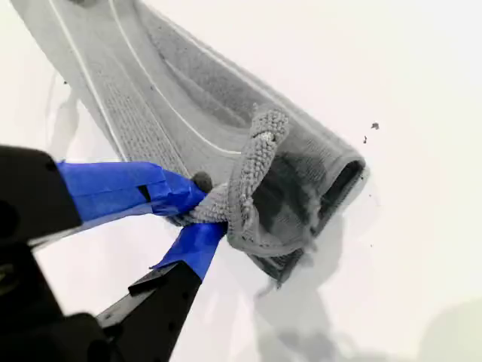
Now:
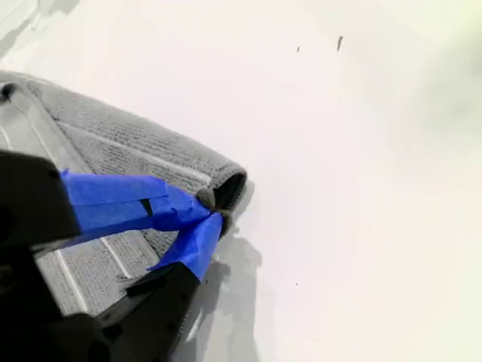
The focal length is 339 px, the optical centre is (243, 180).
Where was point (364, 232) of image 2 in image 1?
out of view
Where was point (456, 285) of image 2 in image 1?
out of view
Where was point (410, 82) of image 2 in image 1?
out of view
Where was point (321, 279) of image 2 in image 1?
out of view
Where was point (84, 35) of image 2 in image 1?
out of view
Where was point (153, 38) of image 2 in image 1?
out of view
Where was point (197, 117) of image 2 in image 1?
[344, 80]
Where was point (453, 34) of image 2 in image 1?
out of view
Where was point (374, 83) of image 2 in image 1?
out of view
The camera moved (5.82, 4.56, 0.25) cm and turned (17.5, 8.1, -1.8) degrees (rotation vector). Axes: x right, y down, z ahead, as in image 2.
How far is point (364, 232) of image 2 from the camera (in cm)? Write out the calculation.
Match in image 1: out of view, so can't triangulate
Depth ≈ 13.8 cm
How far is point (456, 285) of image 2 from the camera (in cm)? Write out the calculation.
Match in image 1: out of view, so can't triangulate
Depth ≈ 11.7 cm
